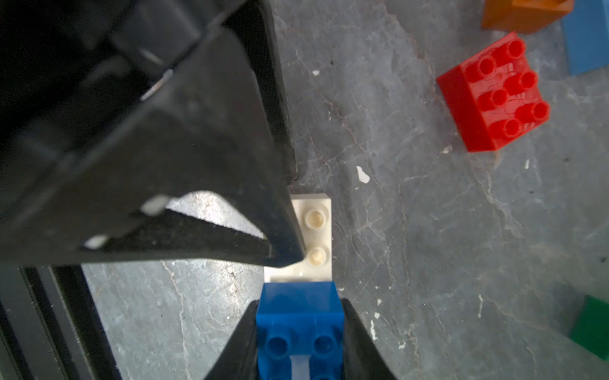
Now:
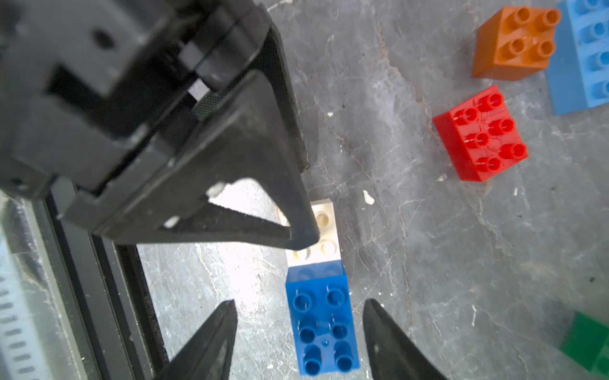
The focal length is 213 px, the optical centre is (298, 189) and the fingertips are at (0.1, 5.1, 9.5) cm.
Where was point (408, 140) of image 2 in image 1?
[408, 105]
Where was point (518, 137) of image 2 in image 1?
[539, 95]
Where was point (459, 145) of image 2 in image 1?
[470, 107]
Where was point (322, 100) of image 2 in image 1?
[305, 55]
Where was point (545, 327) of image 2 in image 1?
[554, 314]
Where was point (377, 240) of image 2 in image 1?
[373, 225]
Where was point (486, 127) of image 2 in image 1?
[503, 84]
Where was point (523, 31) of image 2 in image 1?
out of view
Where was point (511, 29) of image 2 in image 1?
out of view
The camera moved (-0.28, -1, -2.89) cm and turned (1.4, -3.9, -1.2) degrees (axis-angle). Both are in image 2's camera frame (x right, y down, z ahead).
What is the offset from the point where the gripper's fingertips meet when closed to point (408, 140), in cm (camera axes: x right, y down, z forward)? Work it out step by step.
Same point in image 1: (408, 105)
Lens distortion: small
Corrected for the turn = (408, 105) rotated by (-1.4, 3.9, 1.2) degrees = (428, 110)
Parallax in y = 110 - 140 = -30 px
Pixels from centre = 110 - 189 = -79 px
Depth = (focal length × move down - pixels from centre × move ahead) / parallax = (213 × (-1) - (-79) × (-2.89)) / (-30) = (-213 - 228.31) / (-30) = -441.31 / (-30) = 14.7 cm
Right of the camera ≈ 7.6 cm
Down from the camera ≈ -3.1 cm
Offset = (right, down, depth) - fingertips = (7.6, -3.1, 14.7) - (0.1, 5.1, 9.5) = (7.5, -8.2, 5.2) cm
Between the fingers? no
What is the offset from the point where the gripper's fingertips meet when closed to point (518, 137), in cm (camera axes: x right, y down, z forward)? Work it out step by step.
Same point in image 1: (539, 95)
Lens distortion: small
Corrected for the turn = (539, 95) rotated by (-1.4, 3.9, 1.2) degrees = (574, 99)
Parallax in x = 574 - 518 = 56 px
Pixels from centre = 574 - 298 = 276 px
Depth = (focal length × move right - pixels from centre × move ahead) / parallax = (213 × (-0.28) - 276 × (-2.89)) / 56 = (-59.64 - (-797.64)) / 56 = 738 / 56 = 13.2 cm
Right of the camera ≈ 13.6 cm
Down from the camera ≈ -3.0 cm
Offset = (right, down, depth) - fingertips = (13.6, -3.0, 13.2) - (0.1, 5.1, 9.5) = (13.5, -8.1, 3.7) cm
Between the fingers? no
